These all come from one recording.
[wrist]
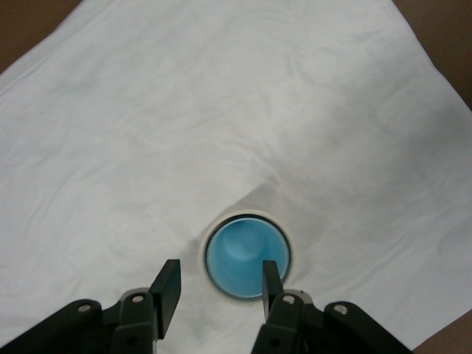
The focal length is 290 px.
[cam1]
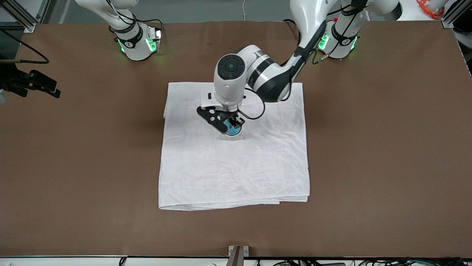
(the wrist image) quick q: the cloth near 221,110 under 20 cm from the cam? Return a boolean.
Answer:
false
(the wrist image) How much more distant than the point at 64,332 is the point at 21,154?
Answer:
24.1 cm
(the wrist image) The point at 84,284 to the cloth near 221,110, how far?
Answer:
27.3 cm
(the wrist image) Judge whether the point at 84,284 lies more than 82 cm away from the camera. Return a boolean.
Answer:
false
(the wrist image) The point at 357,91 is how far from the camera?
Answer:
34.3 cm
